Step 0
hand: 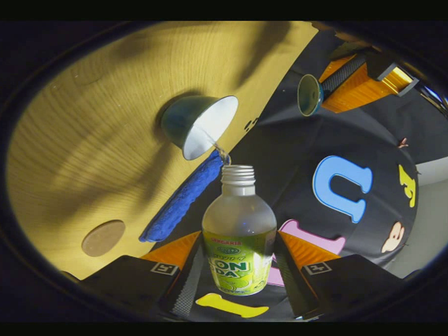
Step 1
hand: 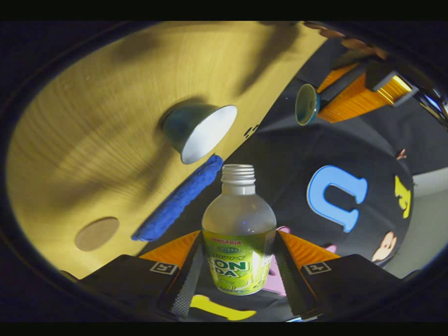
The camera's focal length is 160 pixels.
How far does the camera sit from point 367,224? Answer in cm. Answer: 40.1
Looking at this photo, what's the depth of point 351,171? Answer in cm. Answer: 53.0
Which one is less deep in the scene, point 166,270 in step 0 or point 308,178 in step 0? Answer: point 166,270 in step 0
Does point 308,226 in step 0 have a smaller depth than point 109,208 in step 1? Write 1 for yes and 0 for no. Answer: 0
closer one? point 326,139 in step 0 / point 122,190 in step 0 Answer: point 122,190 in step 0
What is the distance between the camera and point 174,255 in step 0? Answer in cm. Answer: 9.3
